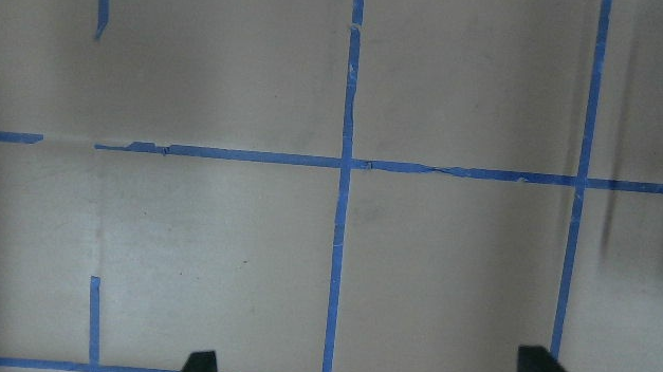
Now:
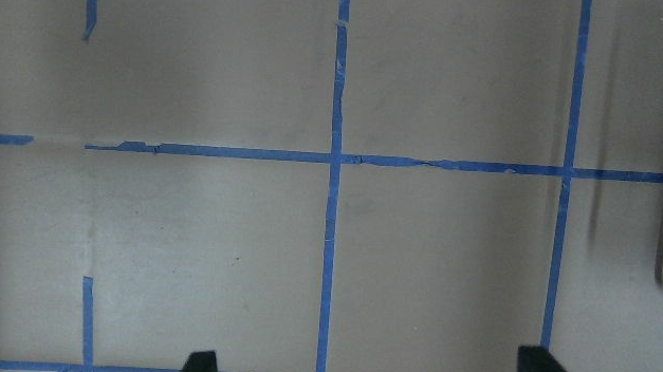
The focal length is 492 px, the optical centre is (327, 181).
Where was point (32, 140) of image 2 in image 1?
[41, 138]
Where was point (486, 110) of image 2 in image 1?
[500, 117]
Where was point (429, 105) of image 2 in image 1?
[442, 111]
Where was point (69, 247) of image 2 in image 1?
[77, 247]
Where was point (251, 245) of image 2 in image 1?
[259, 249]
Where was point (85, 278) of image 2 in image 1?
[92, 278]
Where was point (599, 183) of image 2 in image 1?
[613, 194]
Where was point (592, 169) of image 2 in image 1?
[606, 180]
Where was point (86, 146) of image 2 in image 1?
[95, 146]
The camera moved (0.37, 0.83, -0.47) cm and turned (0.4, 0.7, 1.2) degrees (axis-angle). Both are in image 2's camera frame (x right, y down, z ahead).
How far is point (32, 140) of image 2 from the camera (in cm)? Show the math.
Match in image 1: (41, 138)
Lens distortion: small
Corrected for the turn = (41, 138) rotated by (-0.4, -0.7, -1.2) degrees = (32, 147)
Disparity in y = 147 - 140 = 7 px, too small to triangulate
Estimated depth: about 48.9 cm
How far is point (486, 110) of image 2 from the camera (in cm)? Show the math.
Match in image 1: (500, 117)
Lens distortion: small
Corrected for the turn = (500, 117) rotated by (-0.4, -0.7, -1.2) degrees = (492, 117)
Disparity in y = 117 - 110 = 7 px, too small to triangulate
Estimated depth: about 49.5 cm
